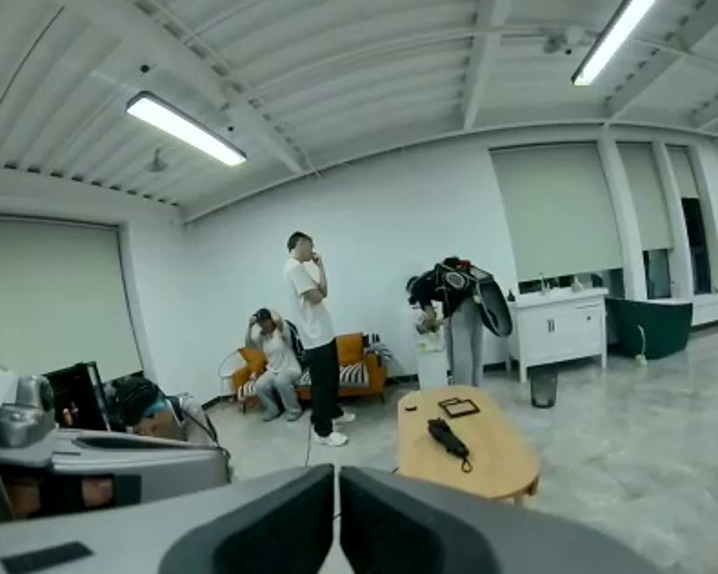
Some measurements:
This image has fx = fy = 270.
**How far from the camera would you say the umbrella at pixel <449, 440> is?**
approximately 3.0 ft

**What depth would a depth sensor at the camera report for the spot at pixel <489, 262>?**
approximately 9.6 ft

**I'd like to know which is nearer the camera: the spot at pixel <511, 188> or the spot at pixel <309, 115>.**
the spot at pixel <309, 115>

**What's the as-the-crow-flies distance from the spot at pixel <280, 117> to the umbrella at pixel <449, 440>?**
approximately 9.1 ft

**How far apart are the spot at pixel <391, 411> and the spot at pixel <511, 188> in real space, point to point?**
approximately 9.3 ft

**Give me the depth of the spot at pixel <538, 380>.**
approximately 6.1 ft

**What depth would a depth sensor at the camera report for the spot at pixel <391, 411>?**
approximately 7.5 ft

